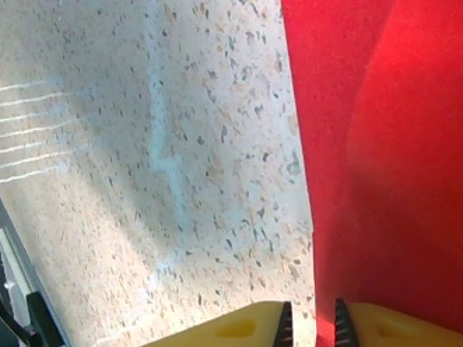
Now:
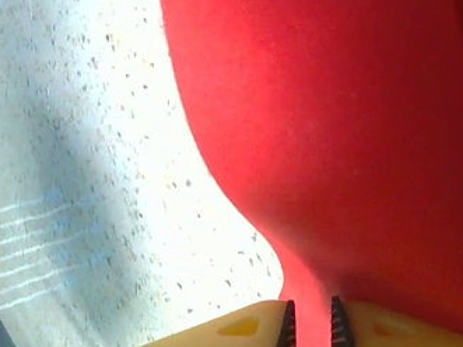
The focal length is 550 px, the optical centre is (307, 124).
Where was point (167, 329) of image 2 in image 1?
[163, 260]
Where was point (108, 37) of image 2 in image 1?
out of view
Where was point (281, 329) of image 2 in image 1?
on the gripper
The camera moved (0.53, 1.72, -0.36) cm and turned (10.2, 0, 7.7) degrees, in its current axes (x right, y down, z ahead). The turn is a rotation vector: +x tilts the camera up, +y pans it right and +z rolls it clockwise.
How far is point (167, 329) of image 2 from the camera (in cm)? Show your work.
Same point in image 1: (163, 260)
Lens distortion: small
Corrected for the turn = (163, 260) rotated by (-10.2, 0, -7.7) degrees = (181, 390)
Disparity in y = 390 - 329 = 61 px
Pixels from centre = 390 - 124 = 266 px
Depth = (focal length * move down - pixels from centre * move ahead) / disparity = (550 * 1.72 - 266 * (-0.36)) / 61 = (946 - (-95.76)) / 61 = 1041.76 / 61 = 17.1 cm
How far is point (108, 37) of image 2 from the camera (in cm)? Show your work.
Same point in image 1: out of view, so can't triangulate
Depth by eye ~ 16.1 cm
